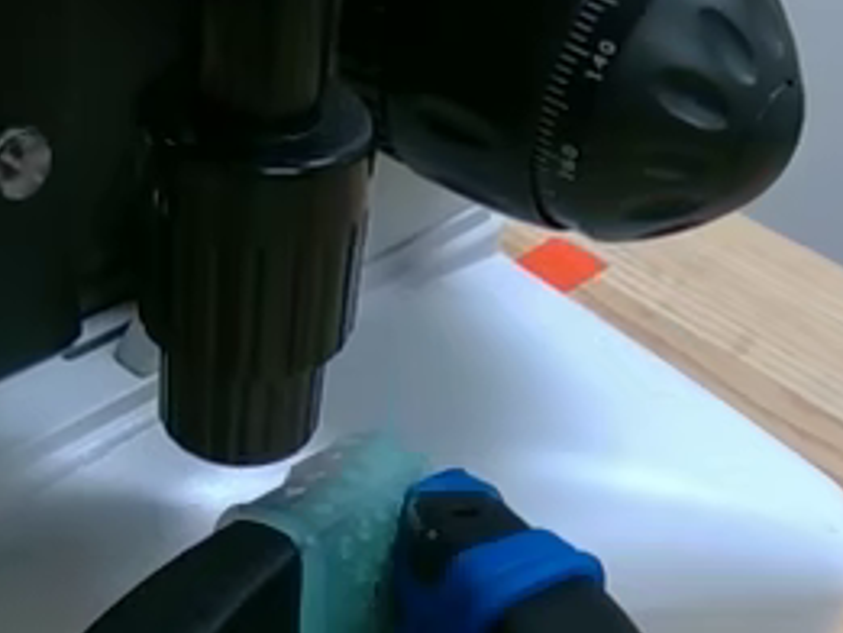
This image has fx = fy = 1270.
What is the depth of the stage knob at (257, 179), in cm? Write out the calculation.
Physical size ≈ 2.4 cm
Edges: (157, 169), (366, 191)
Apparent size = sqrt((366 - 157)^2 + (191 - 169)^2) = 210 px
Depth = focal length * physical size / apparent size = 1270 * 2.4 / 210 = 14.5 cm
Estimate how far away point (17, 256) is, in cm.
17.8
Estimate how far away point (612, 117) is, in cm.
17.2
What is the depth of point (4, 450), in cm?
18.5
